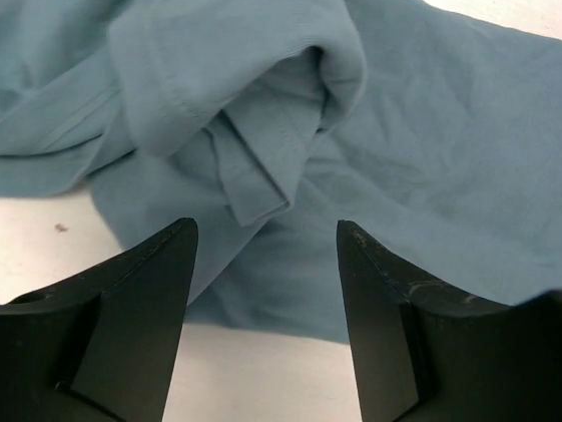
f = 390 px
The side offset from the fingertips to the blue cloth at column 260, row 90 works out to 0.1 inches to the left.
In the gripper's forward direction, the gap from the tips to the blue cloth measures 2.2 inches.
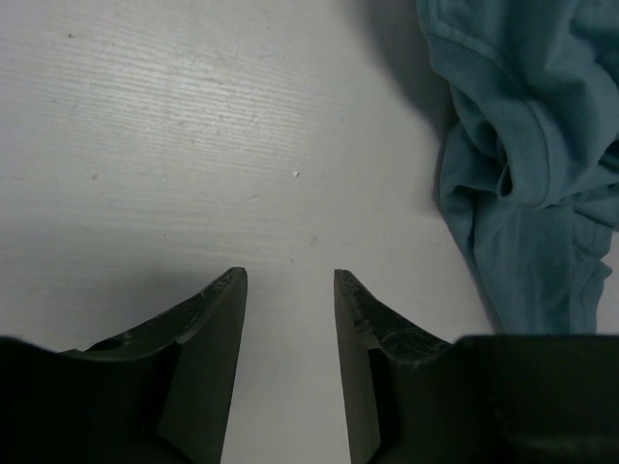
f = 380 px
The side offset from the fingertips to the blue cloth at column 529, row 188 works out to 5.4 inches to the right.
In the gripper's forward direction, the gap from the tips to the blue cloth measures 3.1 inches.
